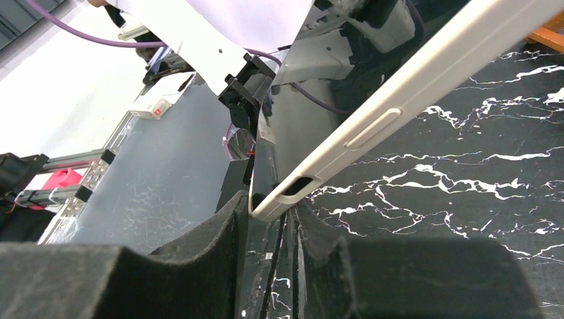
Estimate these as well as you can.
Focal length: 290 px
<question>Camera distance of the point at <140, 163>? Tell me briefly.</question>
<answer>Approximately 25.7 in.</answer>
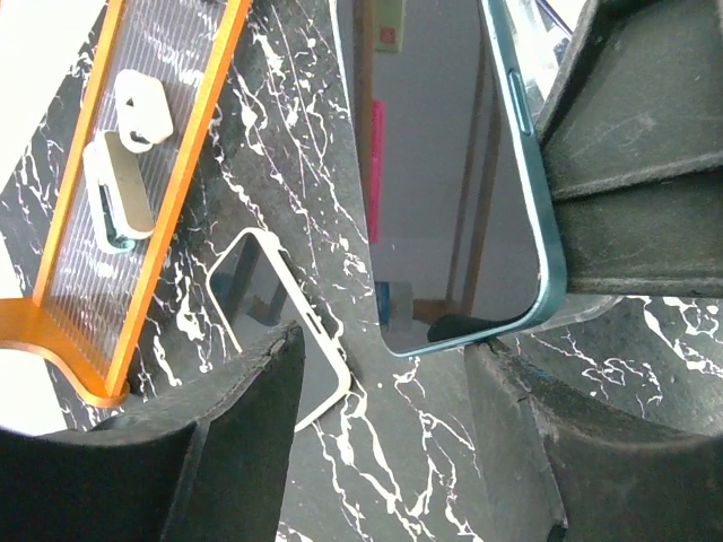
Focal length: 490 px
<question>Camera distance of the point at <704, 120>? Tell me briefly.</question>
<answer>Approximately 3.4 in.</answer>
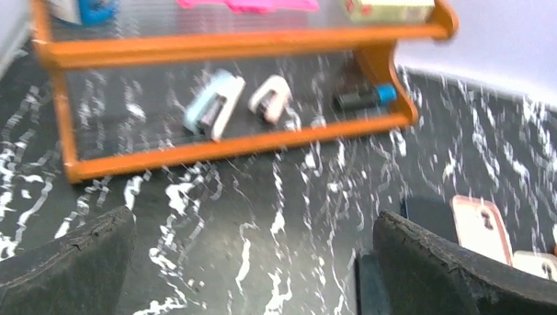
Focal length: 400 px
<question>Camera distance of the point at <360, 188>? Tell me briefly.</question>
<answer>Approximately 21.5 in.</answer>
